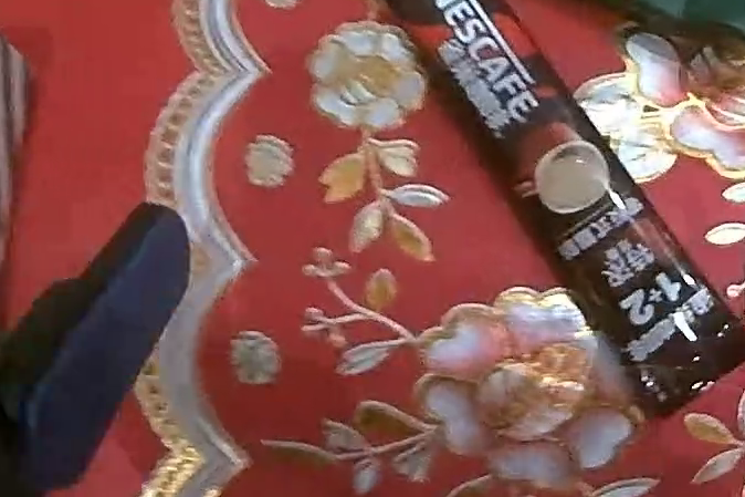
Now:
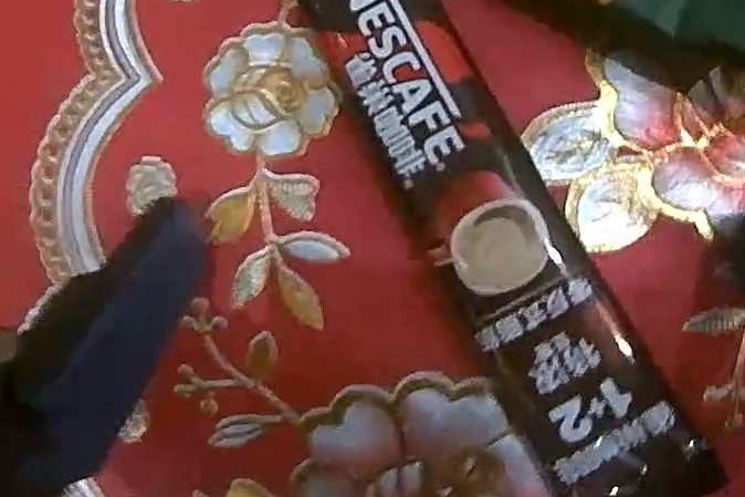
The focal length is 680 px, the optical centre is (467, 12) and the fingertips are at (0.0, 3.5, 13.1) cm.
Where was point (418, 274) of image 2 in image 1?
[507, 207]
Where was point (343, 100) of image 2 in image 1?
[432, 78]
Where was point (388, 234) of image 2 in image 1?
[479, 179]
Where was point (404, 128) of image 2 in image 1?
[490, 94]
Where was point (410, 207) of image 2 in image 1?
[499, 154]
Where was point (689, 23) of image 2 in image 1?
[691, 9]
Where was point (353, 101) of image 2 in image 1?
[445, 76]
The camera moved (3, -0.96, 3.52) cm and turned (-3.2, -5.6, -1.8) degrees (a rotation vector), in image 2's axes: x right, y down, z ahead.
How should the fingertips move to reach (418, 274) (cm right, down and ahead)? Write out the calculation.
In image 1: (507, 207)
Lens distortion: small
Corrected for the turn = (507, 207) rotated by (3.2, 5.6, 1.8) degrees = (568, 170)
Parallax in x = 568 - 418 = 150 px
Pixels from centre = 568 - 467 = 101 px
Depth = (focal length × move right - pixels from centre × move ahead) / parallax = (680 × 3 - 101 × 3.52) / 150 = (2040 - 355.52) / 150 = 1684.48 / 150 = 11.2 cm
Right of the camera ≈ -0.8 cm
Down from the camera ≈ 4.5 cm
Offset = (right, down, depth) - fingertips = (-0.8, 4.5, 11.2) - (0.0, 3.5, 13.1) = (-0.8, 1.0, -1.9) cm
Between the fingers? yes
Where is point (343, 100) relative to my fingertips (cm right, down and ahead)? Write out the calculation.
In image 1: (432, 78)
Lens distortion: small
Corrected for the turn = (432, 78) rotated by (3.2, 5.6, 1.8) degrees = (497, 40)
Parallax in x = 497 - 343 = 154 px
Pixels from centre = 497 - 467 = 30 px
Depth = (focal length × move right - pixels from centre × move ahead) / parallax = (680 × 3 - 30 × 3.52) / 154 = (2040 - 105.6) / 154 = 1934.4 / 154 = 12.6 cm
Right of the camera = (x - centre x) × depth / focal length = (343 - 467) × 12.6 / 680 = -2.3 cm
Down from the camera = (y - centre y) × depth / focal length = (100 - 12) × 12.6 / 680 = 1.6 cm
Offset = (right, down, depth) - fingertips = (-2.3, 1.6, 12.6) - (0.0, 3.5, 13.1) = (-2.3, -1.9, -0.5) cm
Between the fingers? no
